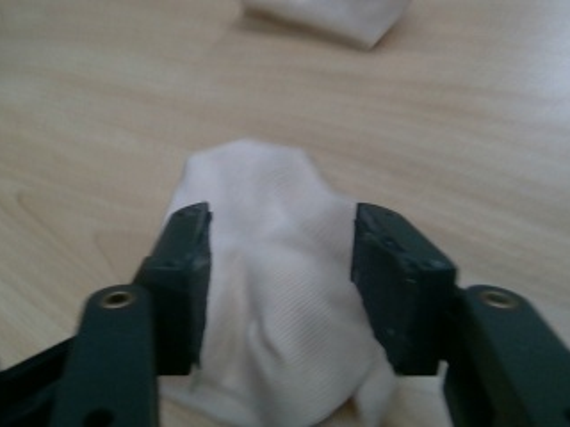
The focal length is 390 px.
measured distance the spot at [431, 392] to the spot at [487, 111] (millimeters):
111
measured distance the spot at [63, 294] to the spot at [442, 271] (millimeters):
137
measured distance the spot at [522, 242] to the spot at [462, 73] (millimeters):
83
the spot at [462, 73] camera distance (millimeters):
175
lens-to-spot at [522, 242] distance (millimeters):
131
